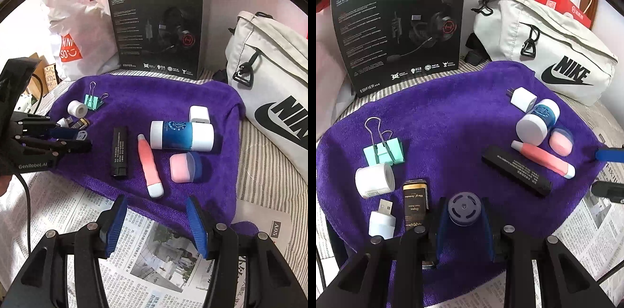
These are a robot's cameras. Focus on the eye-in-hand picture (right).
Input: Need depth of the small round grey-blue disc at (464,210) from the camera.
1: 4.2in
2: 16.5in
3: 2.1in
4: 8.3in
Output: 1
Input: How much is the distance from the purple towel at (447,123) to the green binder clip at (384,153)?
1: 3.2in
2: 11.8in
3: 6.2in
4: 22.7in
Output: 1
Input: Would you say the white USB adapter at (382,221) or the purple towel at (447,123) is farther from the camera?
1: the purple towel
2: the white USB adapter
Output: 1
Input: how far away is the gold-and-black box at (415,201) from the camera in this shot
1: 7.3in
2: 2.7in
3: 1.6in
4: 4.4in
Output: 4
Input: camera to the spot at (422,201) distance pls
1: 4.4in
2: 8.1in
Output: 1
Input: Which one's further back, the green binder clip at (384,153) or the white tape roll at (375,180)?
1: the green binder clip
2: the white tape roll
Output: 1
Input: I'd like to know the distance between the gold-and-black box at (415,201) and the white USB adapter at (382,221).
1: 0.9in
2: 1.3in
3: 0.6in
Output: 2
